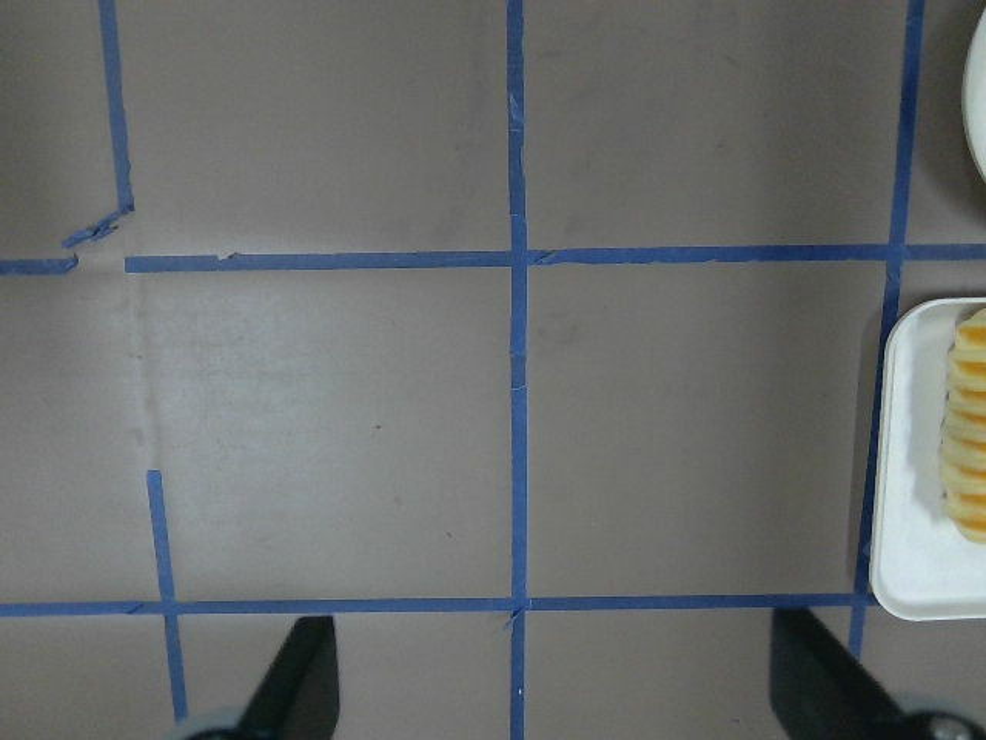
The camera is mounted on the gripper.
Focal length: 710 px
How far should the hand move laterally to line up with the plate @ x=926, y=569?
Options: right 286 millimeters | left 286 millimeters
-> right 286 millimeters
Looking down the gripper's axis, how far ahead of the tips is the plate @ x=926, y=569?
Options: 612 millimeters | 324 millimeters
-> 324 millimeters
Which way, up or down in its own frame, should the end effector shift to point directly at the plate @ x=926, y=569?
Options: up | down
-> down
